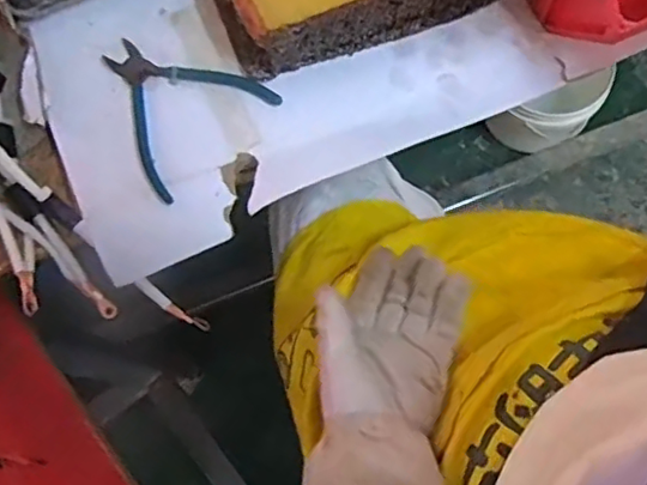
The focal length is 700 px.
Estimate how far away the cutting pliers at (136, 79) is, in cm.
58.3
